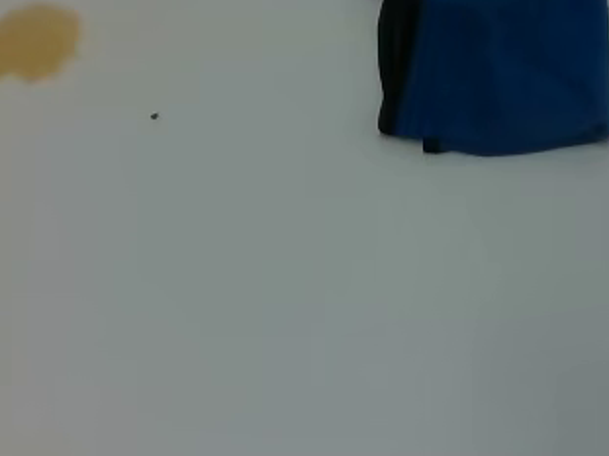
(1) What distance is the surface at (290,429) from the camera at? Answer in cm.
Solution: 51.0 cm
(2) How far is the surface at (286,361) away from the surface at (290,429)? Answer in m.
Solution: 0.032 m
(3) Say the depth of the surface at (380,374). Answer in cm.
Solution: 51.8 cm
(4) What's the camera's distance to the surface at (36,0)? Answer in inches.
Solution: 25.2 in
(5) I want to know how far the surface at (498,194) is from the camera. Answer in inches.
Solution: 21.9 in
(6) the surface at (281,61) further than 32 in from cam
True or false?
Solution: false
